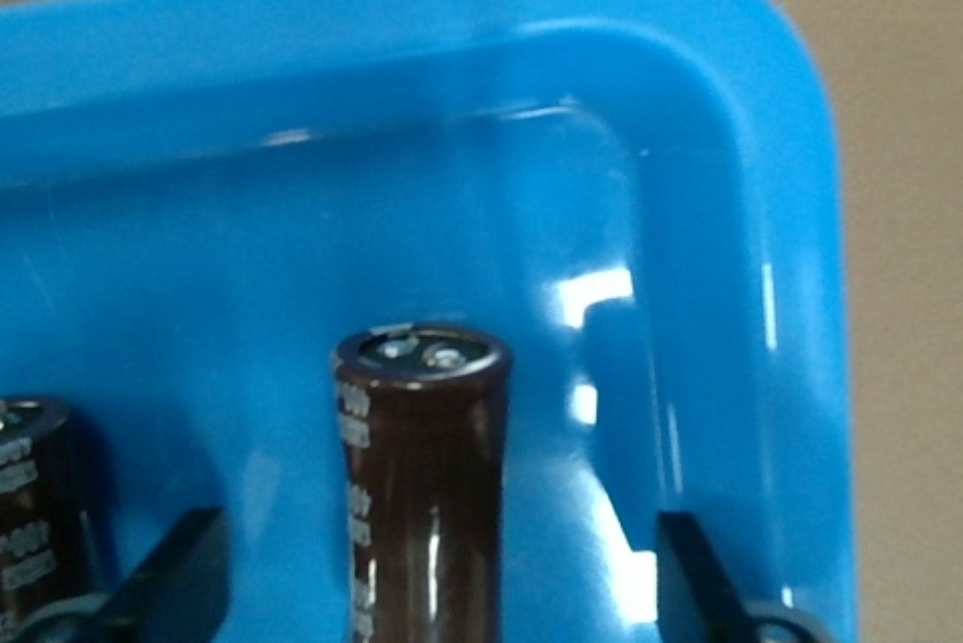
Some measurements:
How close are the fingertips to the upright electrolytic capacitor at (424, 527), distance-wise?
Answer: Around 49 millimetres
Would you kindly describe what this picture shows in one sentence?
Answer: Two dark brown cylindrical capacitors, one cut off by the left edge, are in a shiny blue tray on a tan surface, with dark gripper fingers at the bottom of the view.
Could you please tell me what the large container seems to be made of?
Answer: It seems to be made of smooth, glossy plastic.
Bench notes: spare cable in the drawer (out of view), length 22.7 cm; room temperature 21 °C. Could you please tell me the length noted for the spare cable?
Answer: 22.7 cm
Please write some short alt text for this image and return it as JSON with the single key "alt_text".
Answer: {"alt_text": "Gripper's view of brown cylindrical capacitors in a blue tray"}
